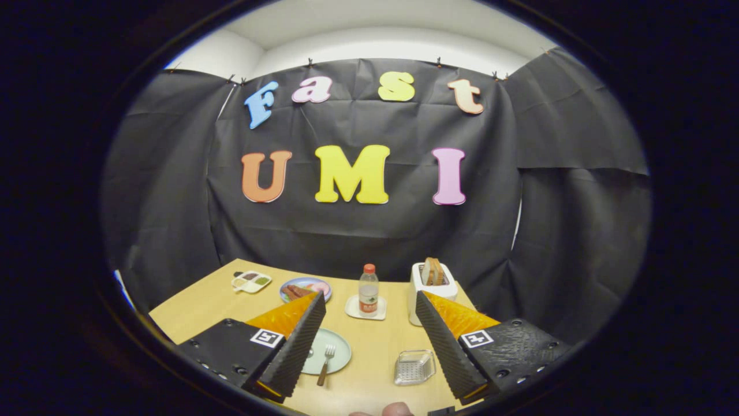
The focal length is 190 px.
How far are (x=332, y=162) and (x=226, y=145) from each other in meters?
0.763

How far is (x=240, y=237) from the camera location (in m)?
0.863

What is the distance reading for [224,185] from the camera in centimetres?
82.7

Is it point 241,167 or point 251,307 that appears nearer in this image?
point 251,307

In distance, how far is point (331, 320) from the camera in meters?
0.466

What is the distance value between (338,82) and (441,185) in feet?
2.803

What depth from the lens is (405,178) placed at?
81.6cm

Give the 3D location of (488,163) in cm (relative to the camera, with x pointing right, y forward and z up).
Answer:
(55.4, 75.4, 27.2)

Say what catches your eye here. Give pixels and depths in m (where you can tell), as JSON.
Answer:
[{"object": "counter", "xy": [369, 375]}, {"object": "pale green plate", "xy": [340, 344], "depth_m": 0.342}, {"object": "wire cutlery holder", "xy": [414, 367]}]

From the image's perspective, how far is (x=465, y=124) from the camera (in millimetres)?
748

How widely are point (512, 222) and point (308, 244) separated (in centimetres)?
103.6

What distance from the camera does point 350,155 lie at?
818mm

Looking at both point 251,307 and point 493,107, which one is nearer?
point 251,307

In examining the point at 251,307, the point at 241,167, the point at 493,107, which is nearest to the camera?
the point at 251,307

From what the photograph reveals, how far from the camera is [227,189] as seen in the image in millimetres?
830

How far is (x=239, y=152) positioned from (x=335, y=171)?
2.079 ft

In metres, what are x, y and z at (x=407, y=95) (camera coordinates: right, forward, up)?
(0.170, 0.770, 0.691)

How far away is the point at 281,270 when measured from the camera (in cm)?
76.8
